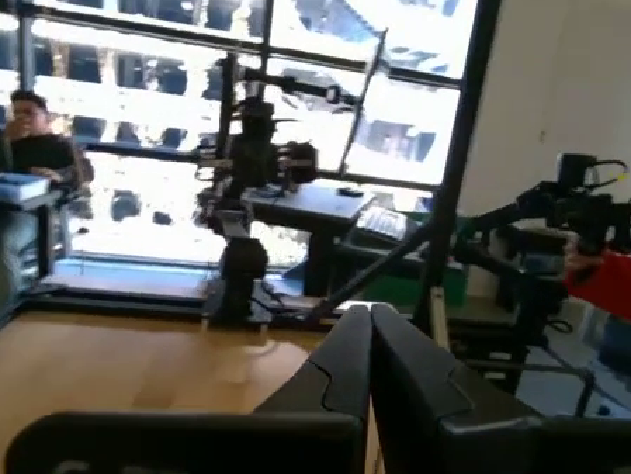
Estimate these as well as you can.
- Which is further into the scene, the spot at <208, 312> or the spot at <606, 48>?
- The spot at <606, 48>
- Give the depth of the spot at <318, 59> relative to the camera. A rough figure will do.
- 3.2 m
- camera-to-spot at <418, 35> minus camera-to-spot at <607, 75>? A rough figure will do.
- 0.4 m
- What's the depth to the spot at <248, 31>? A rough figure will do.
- 3.0 m
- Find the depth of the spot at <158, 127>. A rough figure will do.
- 3.0 m
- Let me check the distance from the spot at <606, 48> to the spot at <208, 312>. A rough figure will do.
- 3.1 m
